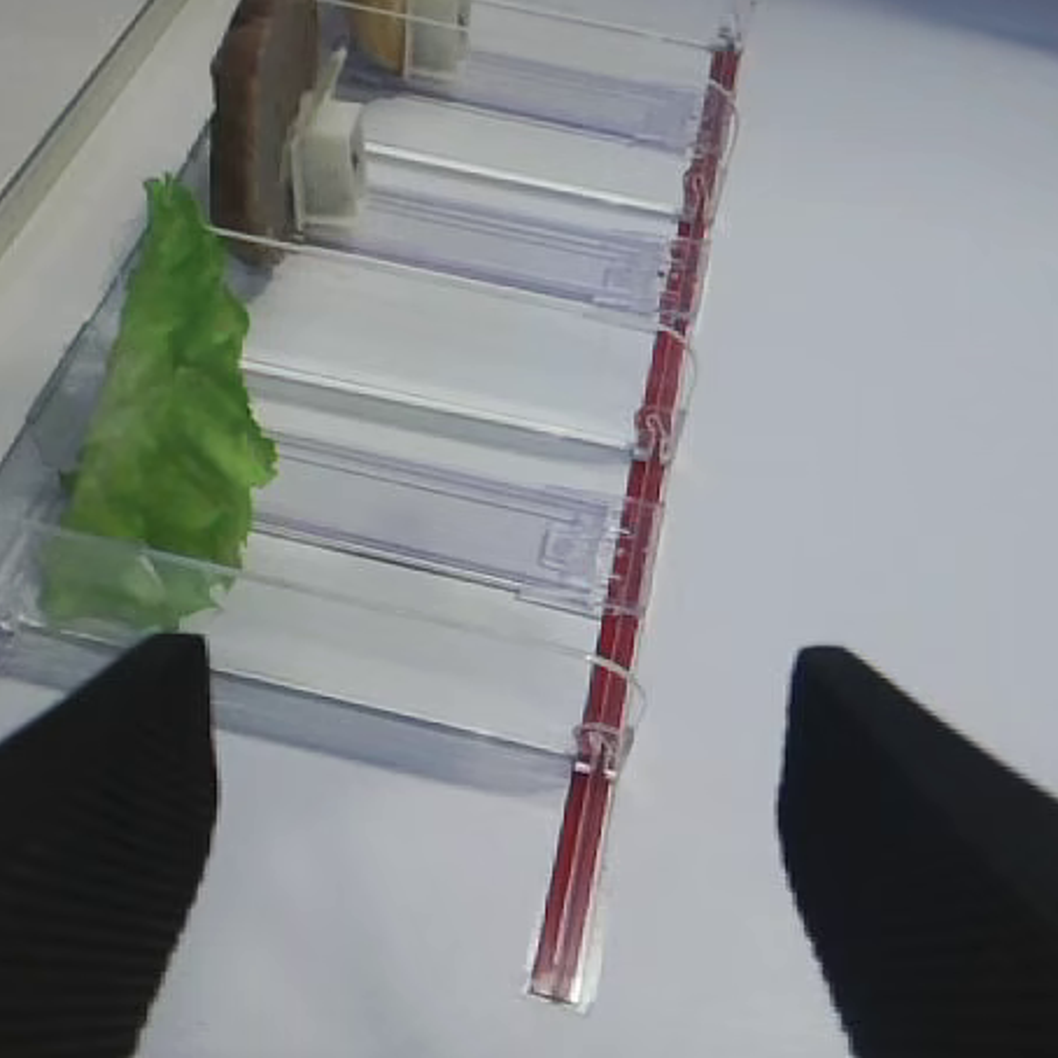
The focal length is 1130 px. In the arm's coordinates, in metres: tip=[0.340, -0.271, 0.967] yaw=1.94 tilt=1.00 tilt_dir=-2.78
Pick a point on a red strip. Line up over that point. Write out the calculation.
Red strip: at (588, 802)
Spot straight below the gripper: (492, 1005)
Error right in the image ≈ 0.024 m
Error up in the image ≈ 0.048 m
Image right, in the arm's axes = (cos(yaw), sin(yaw)) = (cos(1.94), sin(1.94)) = (-0.361, 0.933)
Image up, in the arm's axes = (-sin(yaw), cos(yaw)) = (-0.933, -0.361)
Move = error right × image right + error up × image up = 0.024 × (-0.361, 0.933) + 0.048 × (-0.933, -0.361) = (-0.053, 0.005) m
New position = tip + move = (0.340, -0.271) + (-0.053, 0.005) = (0.287, -0.266) m
Length of the move = √((-0.053)² + 0.005²) = 0.053 m
Lined up before the move (within 0.02 m)? 0.053 ≥ 0.02, so no
